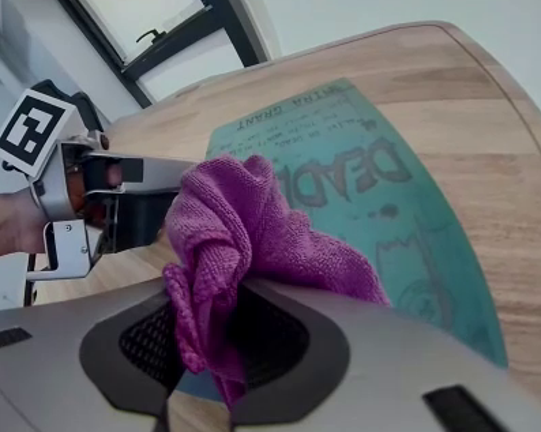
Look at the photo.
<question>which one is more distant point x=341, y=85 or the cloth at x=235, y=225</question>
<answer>point x=341, y=85</answer>
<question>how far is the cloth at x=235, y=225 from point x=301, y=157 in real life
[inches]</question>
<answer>3.6</answer>
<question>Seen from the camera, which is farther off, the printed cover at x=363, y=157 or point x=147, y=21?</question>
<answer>point x=147, y=21</answer>
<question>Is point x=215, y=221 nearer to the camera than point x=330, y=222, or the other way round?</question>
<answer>point x=215, y=221</answer>
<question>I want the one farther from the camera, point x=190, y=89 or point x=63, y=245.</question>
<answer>point x=190, y=89</answer>
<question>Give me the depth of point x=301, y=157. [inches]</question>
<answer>6.3</answer>
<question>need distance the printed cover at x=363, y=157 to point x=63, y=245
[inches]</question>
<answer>9.3</answer>
